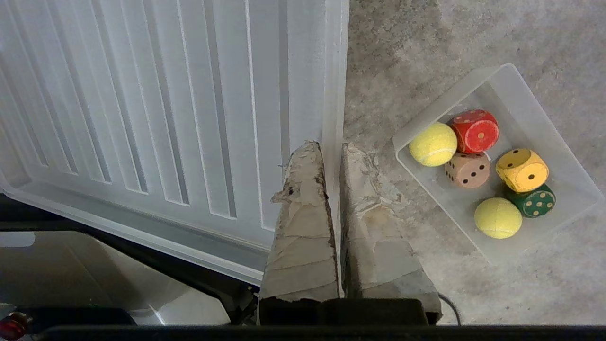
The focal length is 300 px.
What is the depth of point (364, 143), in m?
0.478
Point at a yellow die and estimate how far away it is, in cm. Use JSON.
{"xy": [522, 170], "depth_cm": 43.2}
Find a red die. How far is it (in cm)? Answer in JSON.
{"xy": [475, 131], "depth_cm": 41.4}
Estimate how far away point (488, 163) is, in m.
0.437
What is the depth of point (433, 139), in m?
0.411
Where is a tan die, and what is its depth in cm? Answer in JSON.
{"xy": [468, 170], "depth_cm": 43.6}
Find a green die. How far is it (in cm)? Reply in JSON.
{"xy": [535, 201], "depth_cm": 44.9}
